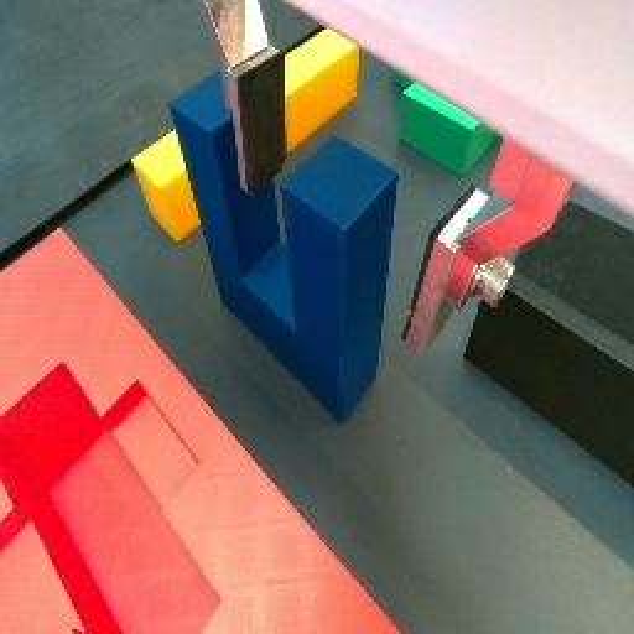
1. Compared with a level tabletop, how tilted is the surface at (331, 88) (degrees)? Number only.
90
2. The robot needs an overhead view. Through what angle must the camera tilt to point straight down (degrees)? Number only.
39
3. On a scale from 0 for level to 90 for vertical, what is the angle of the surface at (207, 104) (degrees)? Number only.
1
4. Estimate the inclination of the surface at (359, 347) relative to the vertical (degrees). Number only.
1
